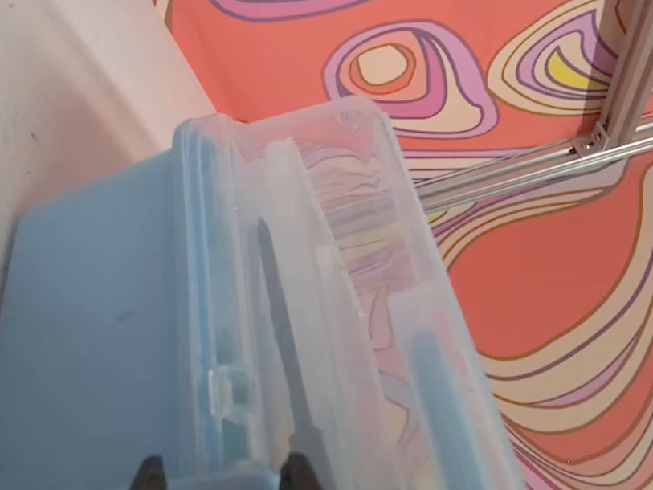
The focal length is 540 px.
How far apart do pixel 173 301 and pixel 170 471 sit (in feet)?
0.129

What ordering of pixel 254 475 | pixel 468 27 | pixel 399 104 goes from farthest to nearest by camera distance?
pixel 399 104 → pixel 468 27 → pixel 254 475

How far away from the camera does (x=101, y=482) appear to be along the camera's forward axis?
0.119 m

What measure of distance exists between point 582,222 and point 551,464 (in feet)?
0.956

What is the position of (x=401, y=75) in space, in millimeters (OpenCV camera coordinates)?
(81, -182, 630)

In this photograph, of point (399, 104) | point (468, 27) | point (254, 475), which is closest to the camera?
point (254, 475)

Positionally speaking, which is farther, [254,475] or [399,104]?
[399,104]

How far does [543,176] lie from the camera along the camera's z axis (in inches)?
32.32

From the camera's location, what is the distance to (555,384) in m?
0.729

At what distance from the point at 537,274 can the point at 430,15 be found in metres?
0.368

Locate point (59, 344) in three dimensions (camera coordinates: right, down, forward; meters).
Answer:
(-0.074, 0.026, 0.140)

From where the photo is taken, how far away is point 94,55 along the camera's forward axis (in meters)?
0.270

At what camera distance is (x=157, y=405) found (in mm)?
122

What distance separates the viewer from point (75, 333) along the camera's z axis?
14.0 centimetres

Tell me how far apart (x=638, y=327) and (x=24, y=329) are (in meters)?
0.743

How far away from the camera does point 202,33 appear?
19.31 inches

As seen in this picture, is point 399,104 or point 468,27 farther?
point 399,104

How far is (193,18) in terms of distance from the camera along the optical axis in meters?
0.474

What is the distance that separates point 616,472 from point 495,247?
26.7 centimetres

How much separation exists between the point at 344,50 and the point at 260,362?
50.8 centimetres

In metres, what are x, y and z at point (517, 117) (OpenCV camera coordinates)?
(0.240, -0.159, 0.756)

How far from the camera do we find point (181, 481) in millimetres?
93
